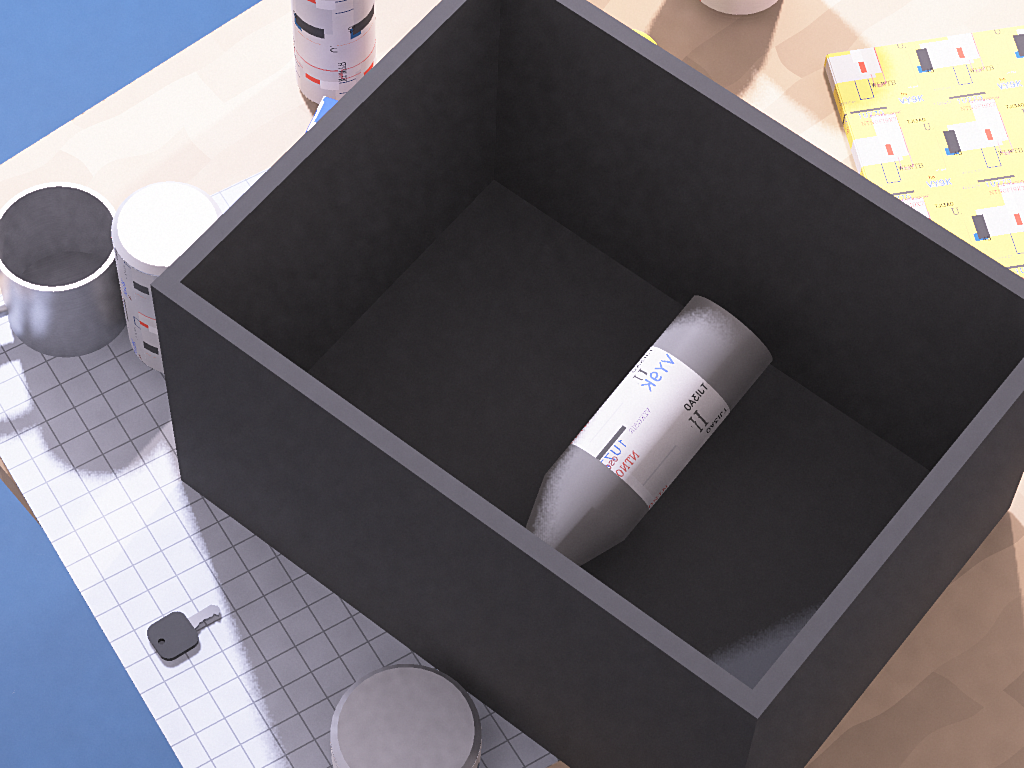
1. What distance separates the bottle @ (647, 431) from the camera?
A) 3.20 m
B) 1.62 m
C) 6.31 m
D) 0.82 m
B) 1.62 m
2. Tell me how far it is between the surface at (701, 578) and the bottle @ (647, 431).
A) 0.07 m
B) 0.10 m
B) 0.10 m
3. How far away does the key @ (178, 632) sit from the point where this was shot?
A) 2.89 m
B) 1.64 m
B) 1.64 m
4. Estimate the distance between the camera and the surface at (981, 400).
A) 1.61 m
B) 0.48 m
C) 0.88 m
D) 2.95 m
A) 1.61 m
